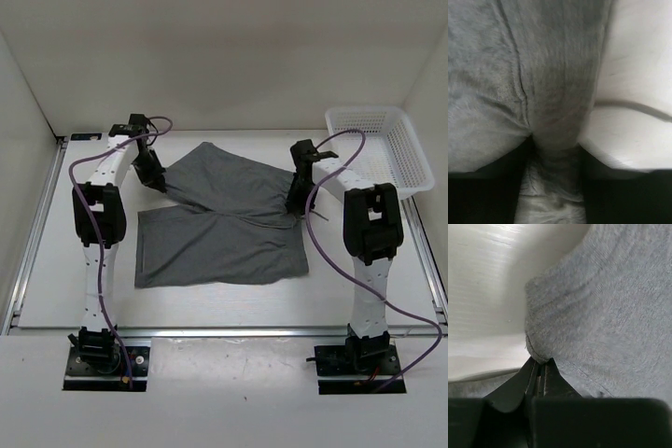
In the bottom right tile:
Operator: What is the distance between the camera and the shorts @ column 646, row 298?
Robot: around 17.3 centimeters
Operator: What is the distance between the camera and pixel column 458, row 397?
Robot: around 17.9 centimeters
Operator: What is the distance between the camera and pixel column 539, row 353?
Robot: around 16.0 centimeters
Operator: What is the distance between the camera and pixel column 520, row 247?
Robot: around 12.4 centimeters
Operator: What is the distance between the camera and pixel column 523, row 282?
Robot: around 14.0 centimeters
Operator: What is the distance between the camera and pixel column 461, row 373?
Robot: around 17.8 centimeters
